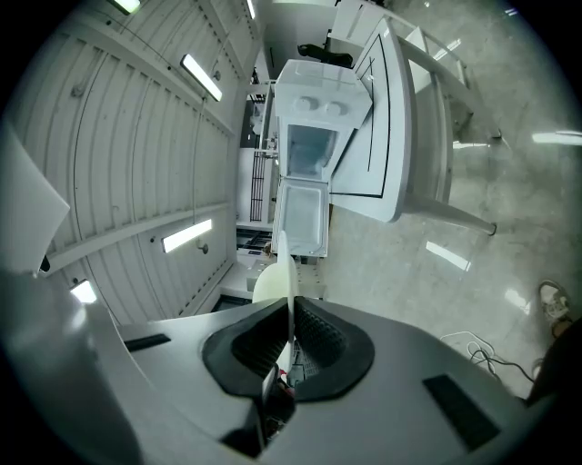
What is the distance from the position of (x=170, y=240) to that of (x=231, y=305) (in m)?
2.491

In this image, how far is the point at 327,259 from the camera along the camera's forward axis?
10.262ft

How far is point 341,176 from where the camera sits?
1.691ft

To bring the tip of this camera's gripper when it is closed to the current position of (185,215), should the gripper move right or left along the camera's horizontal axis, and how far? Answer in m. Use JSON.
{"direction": "left", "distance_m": 1.811}

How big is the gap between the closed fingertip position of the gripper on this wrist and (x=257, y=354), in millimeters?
50

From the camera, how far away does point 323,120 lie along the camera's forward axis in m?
0.310

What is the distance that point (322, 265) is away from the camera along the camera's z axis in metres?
3.498

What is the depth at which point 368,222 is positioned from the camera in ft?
5.205

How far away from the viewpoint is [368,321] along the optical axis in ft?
0.198

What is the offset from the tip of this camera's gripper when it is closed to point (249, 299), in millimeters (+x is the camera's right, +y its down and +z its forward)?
(-1116, 1681, 3135)

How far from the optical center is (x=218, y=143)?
2.812 m

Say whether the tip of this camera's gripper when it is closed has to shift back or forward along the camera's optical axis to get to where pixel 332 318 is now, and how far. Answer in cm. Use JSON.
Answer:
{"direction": "back", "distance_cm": 4.0}

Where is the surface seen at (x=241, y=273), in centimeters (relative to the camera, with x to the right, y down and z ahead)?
(-153.3, 124.0, 382.8)

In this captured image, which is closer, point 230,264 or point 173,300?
point 173,300

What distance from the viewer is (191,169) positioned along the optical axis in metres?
2.110

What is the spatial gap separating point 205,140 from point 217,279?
3.378 metres

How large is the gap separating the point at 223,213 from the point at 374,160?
4058 mm

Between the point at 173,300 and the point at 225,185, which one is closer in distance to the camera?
the point at 173,300

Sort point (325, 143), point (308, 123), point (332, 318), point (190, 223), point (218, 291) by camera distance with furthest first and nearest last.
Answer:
1. point (218, 291)
2. point (190, 223)
3. point (325, 143)
4. point (308, 123)
5. point (332, 318)

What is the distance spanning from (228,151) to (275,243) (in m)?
4.022

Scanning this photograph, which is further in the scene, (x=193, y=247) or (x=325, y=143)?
(x=193, y=247)

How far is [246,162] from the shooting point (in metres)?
4.198

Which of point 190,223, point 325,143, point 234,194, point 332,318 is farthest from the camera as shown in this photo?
point 234,194

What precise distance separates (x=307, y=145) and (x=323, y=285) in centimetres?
306.1

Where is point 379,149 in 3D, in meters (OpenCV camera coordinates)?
(0.199, -0.191, 0.258)

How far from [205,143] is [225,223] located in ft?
7.450

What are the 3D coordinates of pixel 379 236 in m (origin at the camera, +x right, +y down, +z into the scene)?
(0.932, 0.050, 1.343)
